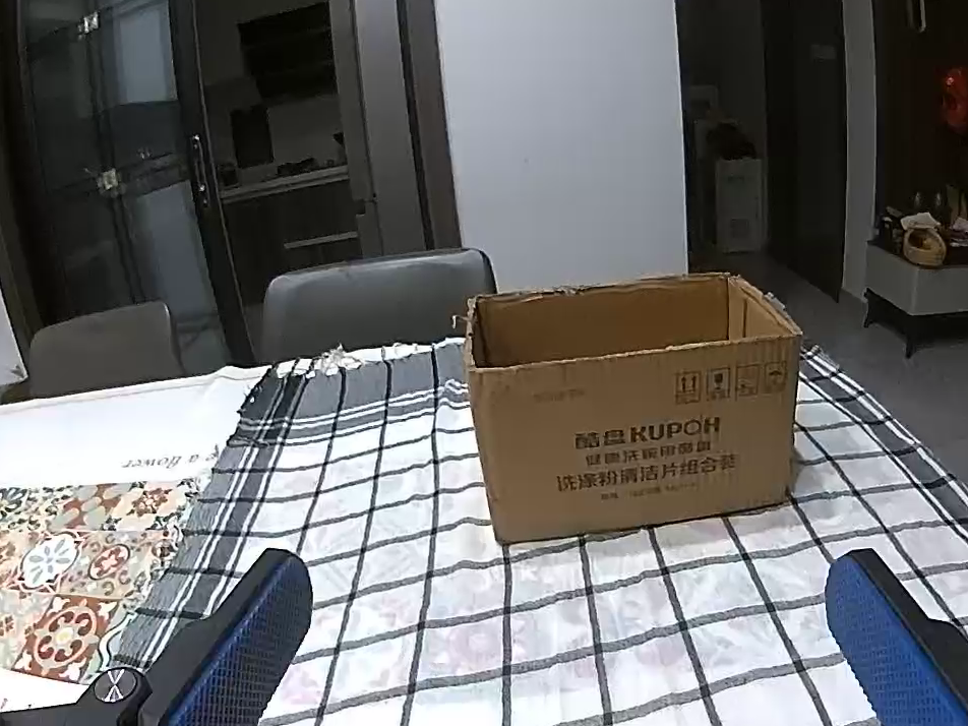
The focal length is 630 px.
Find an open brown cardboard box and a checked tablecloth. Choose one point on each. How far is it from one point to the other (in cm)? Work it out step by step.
Open brown cardboard box: at (634, 413), depth ≈ 42.3 cm
Checked tablecloth: at (577, 703), depth ≈ 33.3 cm
Gap across the image ≈ 17.2 cm
Depth gap = 42.3 - 33.3 = 9.0 cm
Distance = sqrt(gap across the image^2 + depth gap^2) = sqrt(17.2^2 + 9.0^2) = 19.4 cm
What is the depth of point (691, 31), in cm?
356.0
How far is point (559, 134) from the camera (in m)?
1.483
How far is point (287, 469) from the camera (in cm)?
59.1
